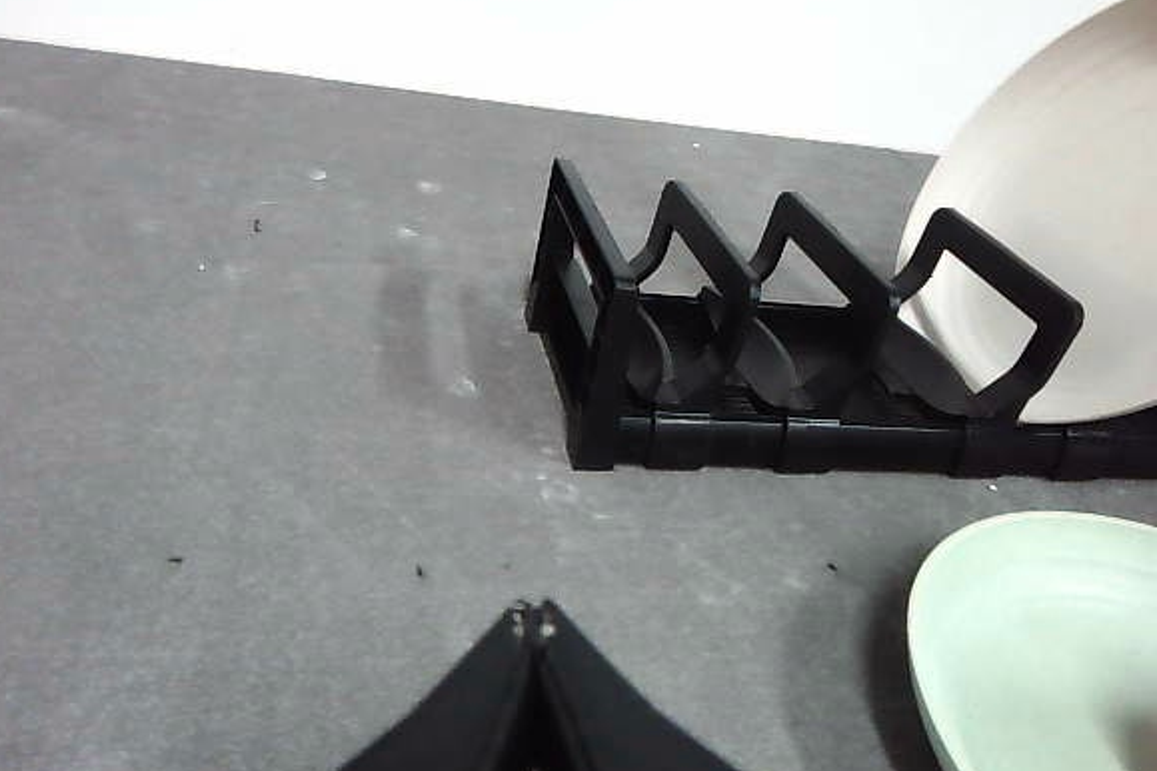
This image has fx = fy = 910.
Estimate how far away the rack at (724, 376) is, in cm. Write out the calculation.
Actual size ≈ 22.5 cm
Edges: (526, 313), (1079, 325)
Size in the image = √((1079 − 526)² + (325 − 313)²) = 553 px
Depth = focal length × actual size / size in the image = 910 × 22.5 / 553 = 37.0 cm
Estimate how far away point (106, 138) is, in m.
0.522
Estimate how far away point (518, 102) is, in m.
0.722
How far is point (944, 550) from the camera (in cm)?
29.7
